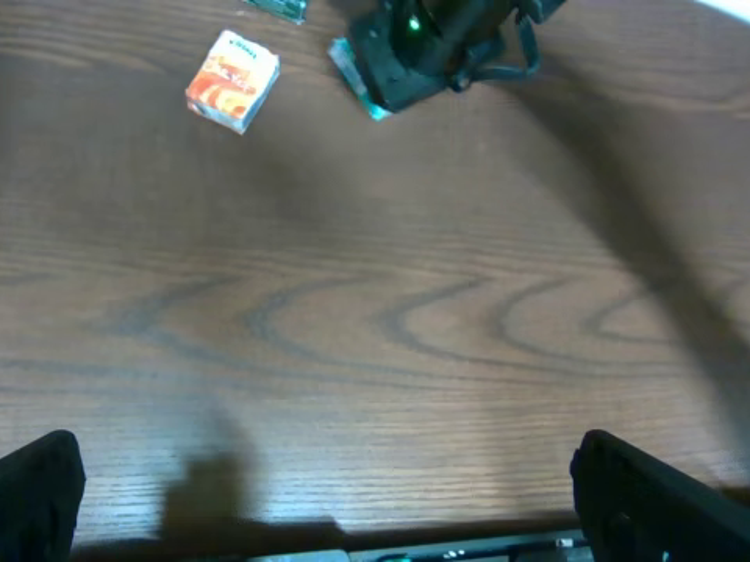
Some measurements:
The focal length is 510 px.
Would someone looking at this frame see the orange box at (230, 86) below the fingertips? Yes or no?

No

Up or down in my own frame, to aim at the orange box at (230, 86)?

Up

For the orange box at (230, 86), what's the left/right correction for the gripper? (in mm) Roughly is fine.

75 mm left

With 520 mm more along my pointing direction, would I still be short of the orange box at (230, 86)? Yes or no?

No

